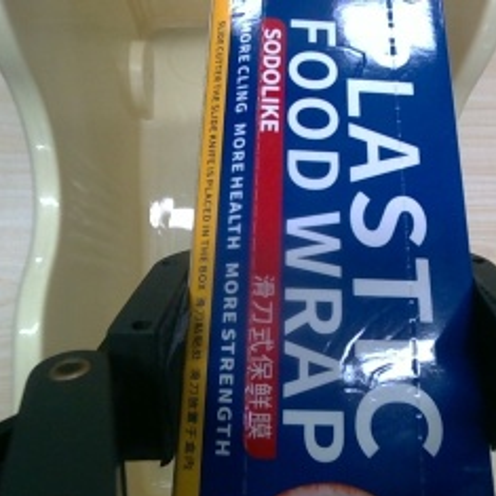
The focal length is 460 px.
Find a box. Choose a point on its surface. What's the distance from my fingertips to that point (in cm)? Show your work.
Where the fingertips would meet: pixel (313, 283), depth ≈ 11.4 cm
Box: pixel (332, 416), depth ≈ 7.9 cm
Forward = object depth - fingertip depth = 7.9 - 11.4 = -3.5 cm
Right of the fingertips ≈ 0.0 cm
Down from the fingertips ≈ 2.1 cm
Distance = √(forward² + right² + down²) = √((-3.5)² + 0.0² + 2.1²) = 4.1 cm
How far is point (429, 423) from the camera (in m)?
0.079
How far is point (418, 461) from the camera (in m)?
0.077
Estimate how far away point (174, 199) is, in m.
0.322
